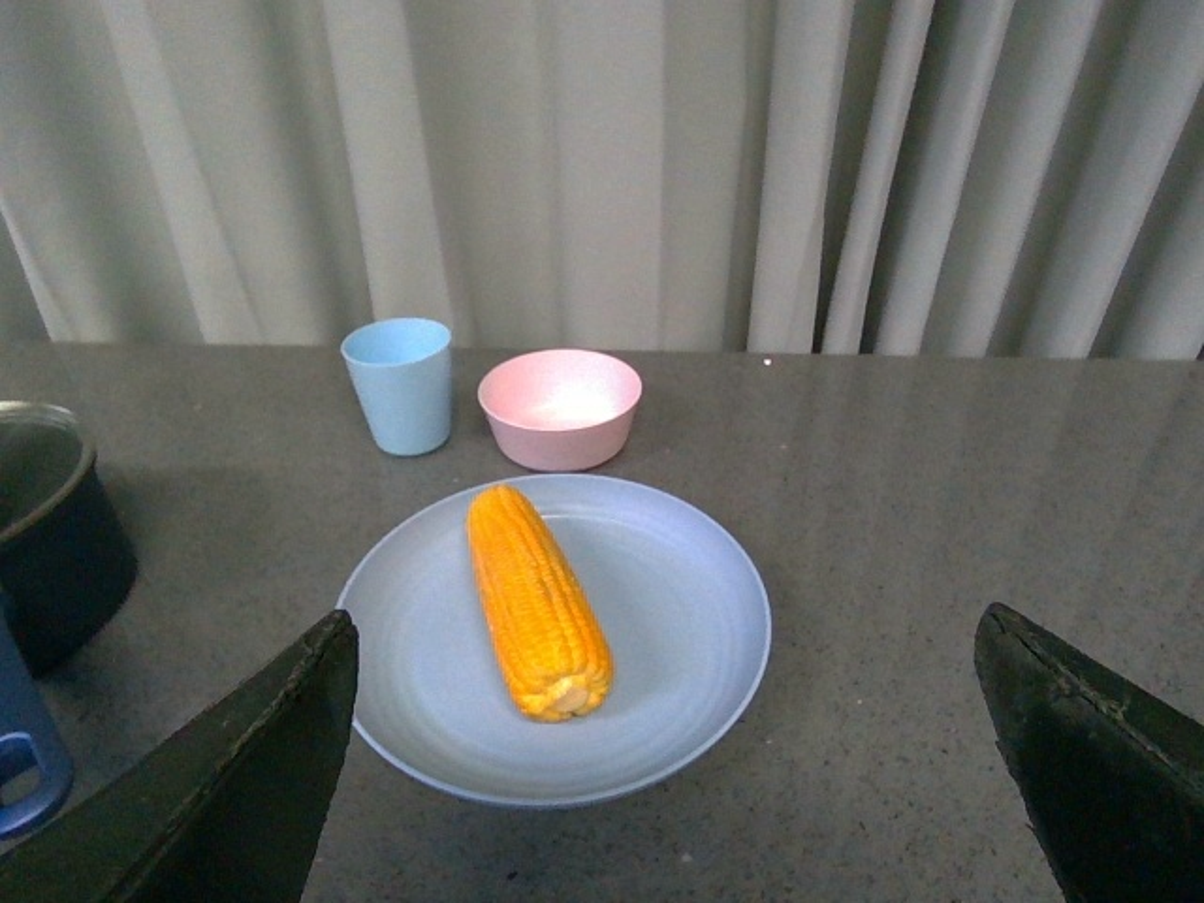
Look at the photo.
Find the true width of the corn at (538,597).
5.0 cm
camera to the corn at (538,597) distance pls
36.5 cm
